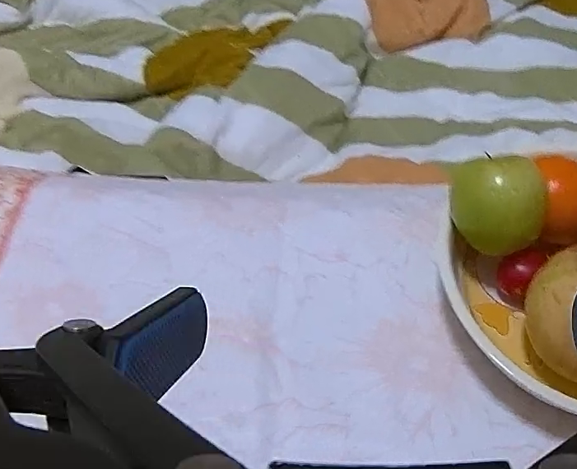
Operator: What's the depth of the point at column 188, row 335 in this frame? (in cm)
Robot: around 14.1 cm
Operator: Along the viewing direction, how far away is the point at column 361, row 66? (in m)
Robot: around 0.798 m
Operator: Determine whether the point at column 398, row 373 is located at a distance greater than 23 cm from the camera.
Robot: yes
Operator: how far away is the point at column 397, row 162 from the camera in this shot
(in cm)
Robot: around 63.6 cm
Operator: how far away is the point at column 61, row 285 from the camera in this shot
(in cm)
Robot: around 33.7 cm
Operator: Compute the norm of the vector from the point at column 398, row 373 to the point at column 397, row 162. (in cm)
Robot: around 36.6 cm
